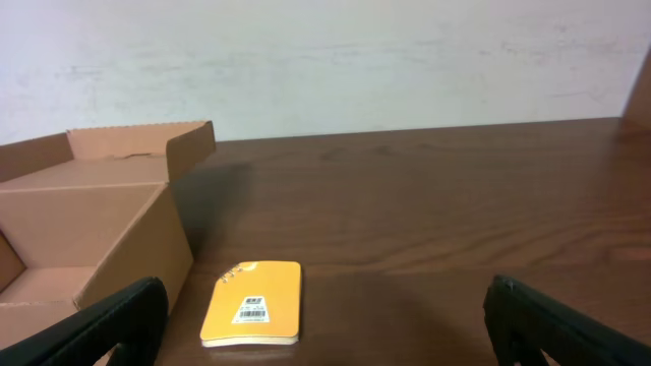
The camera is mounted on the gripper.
How far left or right of the fingertips is the box at <92, 229>? (Unit: cm) Digits only. Use signs: + is right.
=> -23.1
In the left-right direction, how far is the notepad from the fingers? (Unit: cm) Digits only. Count right as positive.
=> -5.9
What's the forward offset of the box at <92, 229> from the fingertips along the tool axis? (Unit: cm) Digits only.
=> 20.4
